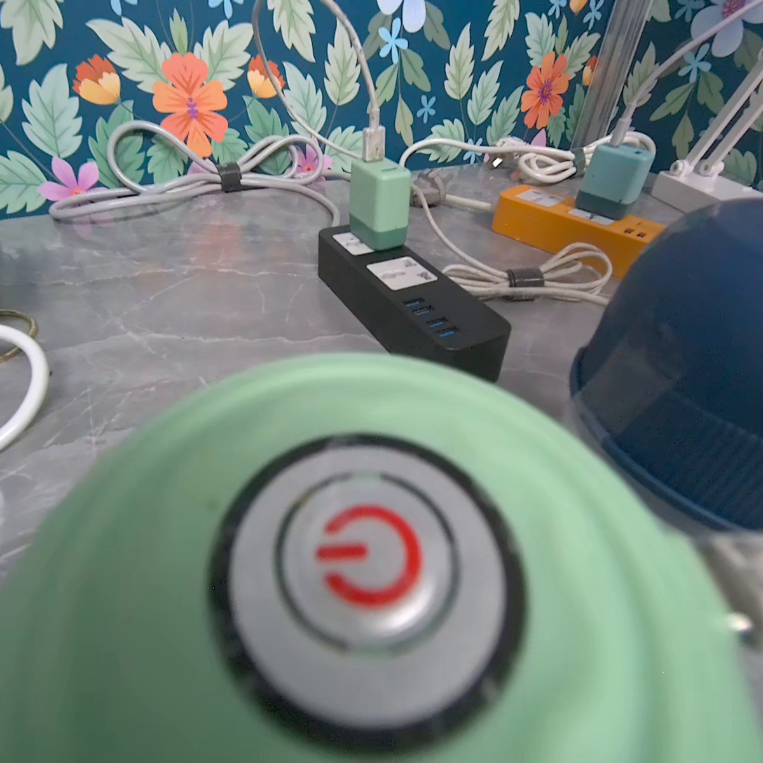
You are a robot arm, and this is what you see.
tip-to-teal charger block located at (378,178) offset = 1 cm right, 8 cm up, 23 cm forward
